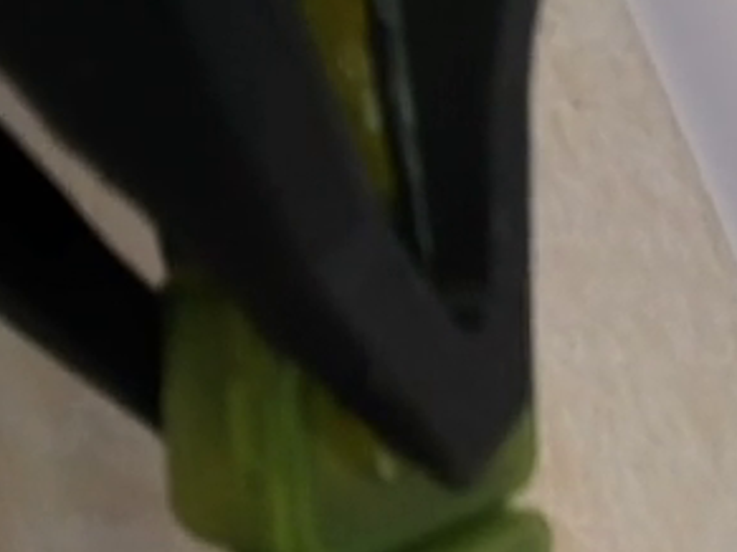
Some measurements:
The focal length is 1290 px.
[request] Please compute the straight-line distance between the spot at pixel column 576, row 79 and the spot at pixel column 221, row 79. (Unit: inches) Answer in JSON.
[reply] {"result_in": 18.1}
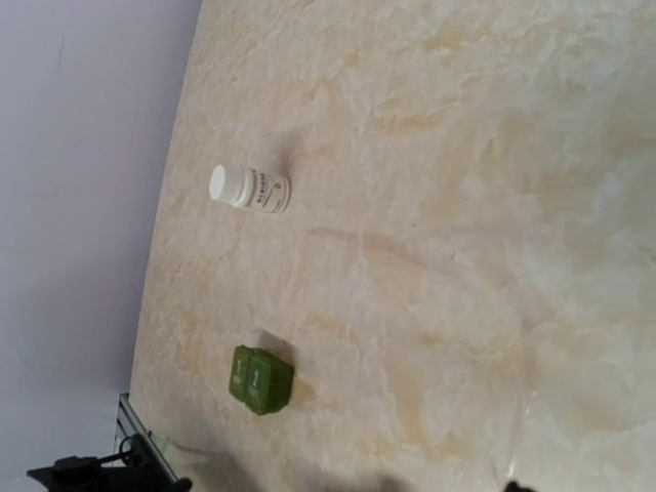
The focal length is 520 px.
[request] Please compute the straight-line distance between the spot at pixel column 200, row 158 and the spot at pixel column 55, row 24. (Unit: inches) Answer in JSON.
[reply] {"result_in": 12.6}
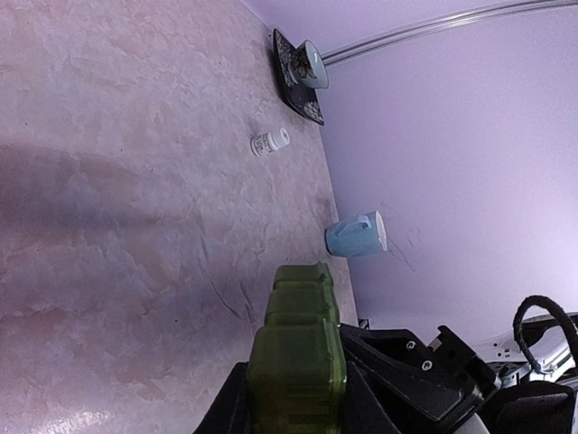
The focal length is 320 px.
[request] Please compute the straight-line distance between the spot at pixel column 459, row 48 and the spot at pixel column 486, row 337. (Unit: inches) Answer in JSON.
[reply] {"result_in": 30.0}
